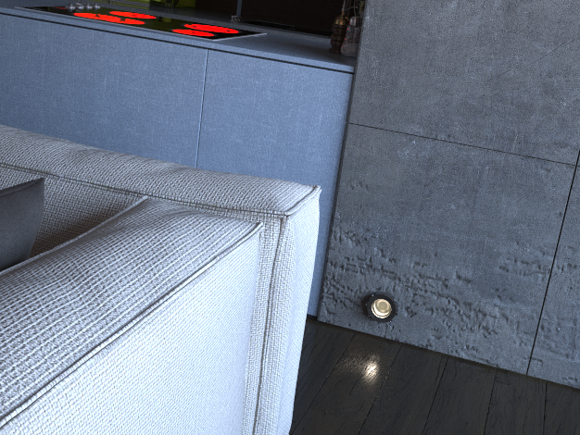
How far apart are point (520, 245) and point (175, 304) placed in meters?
1.48

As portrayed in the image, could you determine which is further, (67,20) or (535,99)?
(67,20)

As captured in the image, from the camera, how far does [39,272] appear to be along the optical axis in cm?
119

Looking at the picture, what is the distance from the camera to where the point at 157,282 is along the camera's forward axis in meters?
1.24

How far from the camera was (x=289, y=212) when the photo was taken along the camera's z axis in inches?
64.1

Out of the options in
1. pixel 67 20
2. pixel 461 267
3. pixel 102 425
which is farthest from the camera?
pixel 67 20

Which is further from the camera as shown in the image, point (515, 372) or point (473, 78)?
point (515, 372)

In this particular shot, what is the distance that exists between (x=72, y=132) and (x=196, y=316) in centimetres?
173

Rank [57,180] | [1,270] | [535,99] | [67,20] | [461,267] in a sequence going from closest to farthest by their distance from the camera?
[1,270]
[57,180]
[535,99]
[461,267]
[67,20]

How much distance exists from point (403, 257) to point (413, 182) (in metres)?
0.24

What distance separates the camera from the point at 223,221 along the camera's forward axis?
151 cm

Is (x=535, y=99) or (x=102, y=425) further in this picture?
(x=535, y=99)

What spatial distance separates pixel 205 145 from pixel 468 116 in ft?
2.80

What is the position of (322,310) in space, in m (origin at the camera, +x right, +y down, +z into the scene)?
(0.11, 0.30, 2.69)

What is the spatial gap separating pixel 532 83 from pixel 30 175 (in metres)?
1.39

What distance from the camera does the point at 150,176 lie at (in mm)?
1743

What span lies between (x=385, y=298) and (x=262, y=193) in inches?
39.8

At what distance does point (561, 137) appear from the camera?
232 cm

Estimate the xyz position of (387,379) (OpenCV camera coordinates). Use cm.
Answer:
(28, 47, 240)

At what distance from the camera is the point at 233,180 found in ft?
5.71

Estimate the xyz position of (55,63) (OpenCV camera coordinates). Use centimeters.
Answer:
(-80, -53, 279)

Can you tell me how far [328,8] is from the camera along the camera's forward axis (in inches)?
215

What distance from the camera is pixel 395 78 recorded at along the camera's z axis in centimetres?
243
